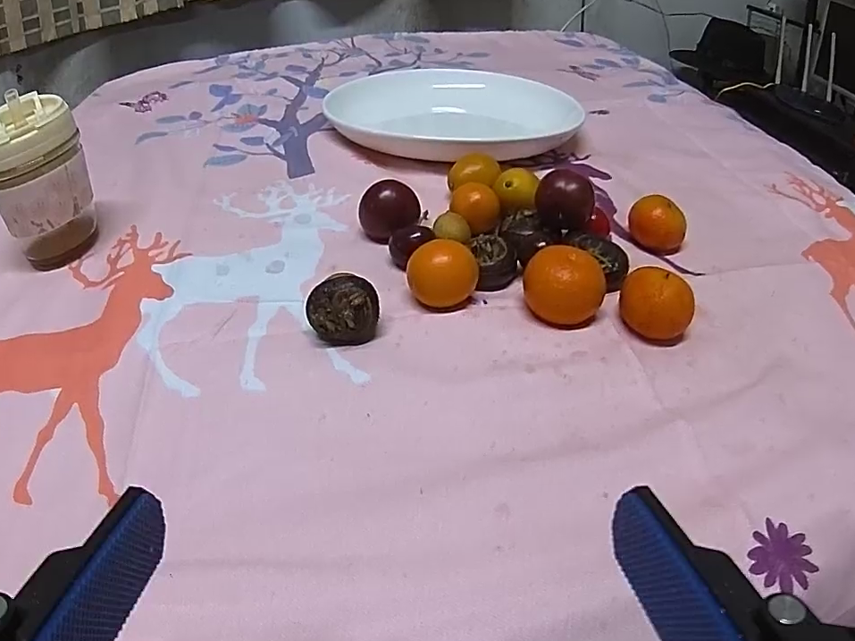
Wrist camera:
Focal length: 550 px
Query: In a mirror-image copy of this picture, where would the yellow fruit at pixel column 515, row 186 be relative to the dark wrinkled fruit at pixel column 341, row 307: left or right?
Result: Left.
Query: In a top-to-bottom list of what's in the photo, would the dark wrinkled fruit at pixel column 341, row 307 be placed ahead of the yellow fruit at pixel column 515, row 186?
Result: No.
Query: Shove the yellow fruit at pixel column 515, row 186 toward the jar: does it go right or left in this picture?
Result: Left.
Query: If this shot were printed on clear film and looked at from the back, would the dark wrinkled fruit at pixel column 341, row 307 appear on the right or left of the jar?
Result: Left.
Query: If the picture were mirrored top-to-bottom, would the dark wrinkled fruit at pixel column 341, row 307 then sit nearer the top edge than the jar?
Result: Yes.
